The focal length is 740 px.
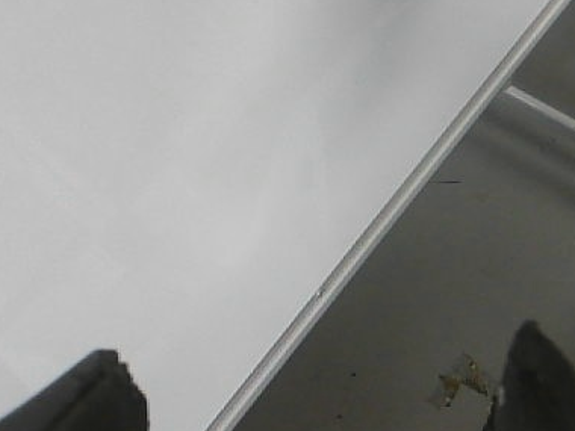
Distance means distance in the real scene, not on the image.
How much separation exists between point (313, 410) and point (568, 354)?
1.339 ft

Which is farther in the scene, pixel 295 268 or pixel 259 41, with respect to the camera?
pixel 295 268

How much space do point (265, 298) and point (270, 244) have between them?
36 mm

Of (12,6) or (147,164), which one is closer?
(12,6)

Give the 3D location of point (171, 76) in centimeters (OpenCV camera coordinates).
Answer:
(-5.9, -7.1, 38.6)

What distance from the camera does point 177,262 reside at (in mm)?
417

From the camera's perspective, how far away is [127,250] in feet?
1.294

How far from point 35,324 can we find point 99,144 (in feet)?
0.308

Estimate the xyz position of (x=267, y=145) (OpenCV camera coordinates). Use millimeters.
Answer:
(-12, -41, 438)

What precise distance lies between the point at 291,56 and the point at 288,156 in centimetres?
5.9

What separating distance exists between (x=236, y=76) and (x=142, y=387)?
183mm

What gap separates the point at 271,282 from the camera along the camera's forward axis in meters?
0.470

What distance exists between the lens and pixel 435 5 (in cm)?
50.2

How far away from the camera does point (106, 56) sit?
0.362 metres

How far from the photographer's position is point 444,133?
1.790ft

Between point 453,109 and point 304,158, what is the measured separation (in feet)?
0.484

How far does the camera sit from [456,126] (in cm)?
54.7

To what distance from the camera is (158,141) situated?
39.0 cm

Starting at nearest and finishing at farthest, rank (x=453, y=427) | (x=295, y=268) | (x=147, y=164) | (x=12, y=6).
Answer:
(x=12, y=6), (x=147, y=164), (x=295, y=268), (x=453, y=427)

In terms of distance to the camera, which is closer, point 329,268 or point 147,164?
point 147,164

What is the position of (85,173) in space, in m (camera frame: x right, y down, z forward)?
(-0.098, -0.021, 0.369)

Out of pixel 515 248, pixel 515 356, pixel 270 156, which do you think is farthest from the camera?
pixel 515 248

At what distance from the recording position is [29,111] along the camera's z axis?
1.130 feet
